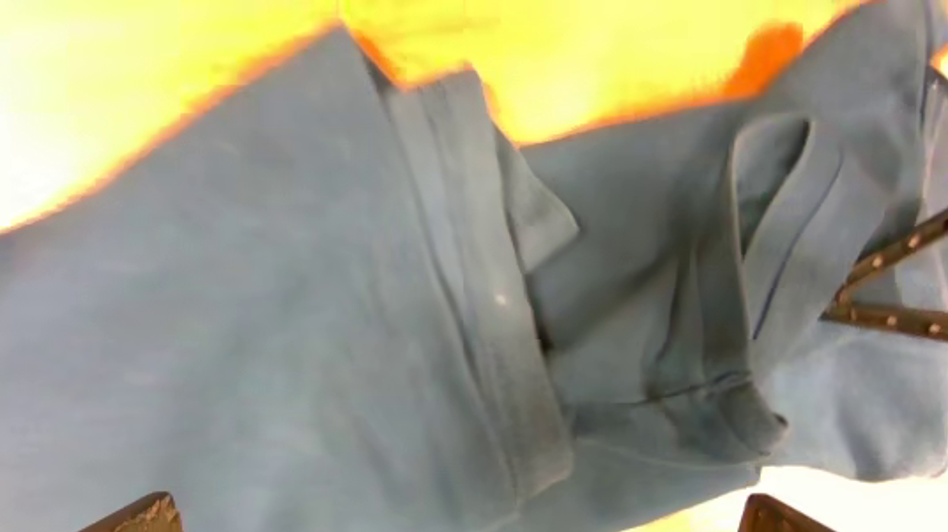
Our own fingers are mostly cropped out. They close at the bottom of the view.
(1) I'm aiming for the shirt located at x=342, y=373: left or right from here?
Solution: Left
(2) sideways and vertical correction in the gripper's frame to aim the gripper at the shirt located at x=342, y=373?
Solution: Left 50mm, then down 52mm
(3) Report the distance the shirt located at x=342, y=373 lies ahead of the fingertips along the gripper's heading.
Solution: 131mm
